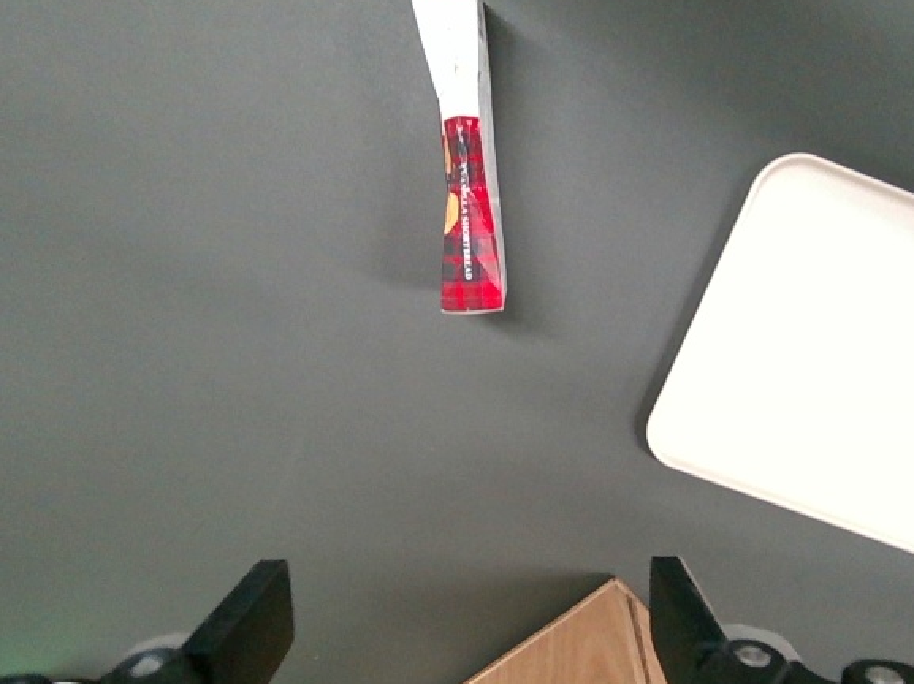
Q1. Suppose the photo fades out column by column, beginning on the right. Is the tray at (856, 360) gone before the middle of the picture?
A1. yes

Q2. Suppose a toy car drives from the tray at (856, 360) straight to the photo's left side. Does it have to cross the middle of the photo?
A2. yes

